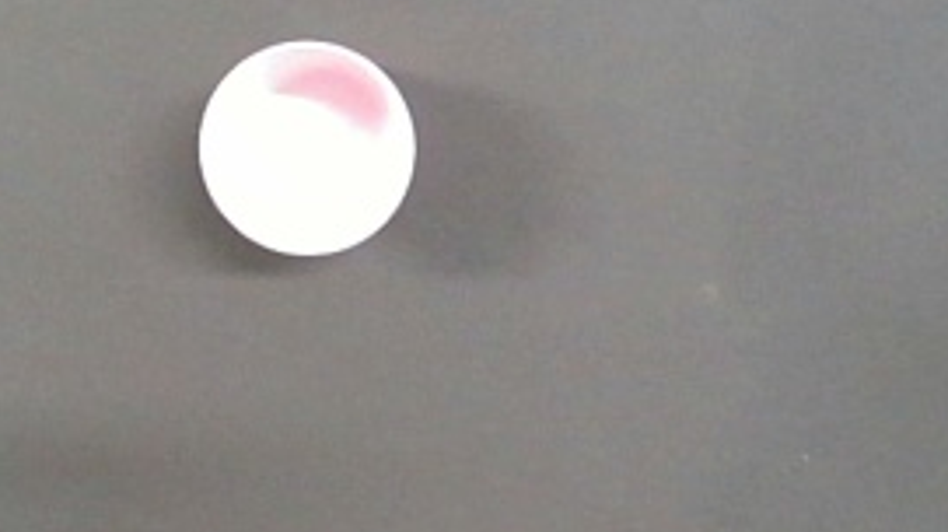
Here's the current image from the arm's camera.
- Measure the width of the cup @ x=306, y=155 from the image. Report lengths in mm. A rough figure will do. Leave out the unit.
= 88
- What depth does the camera see the cup @ x=306, y=155 at in mm? A rough figure will do. Leave out the unit.
= 551
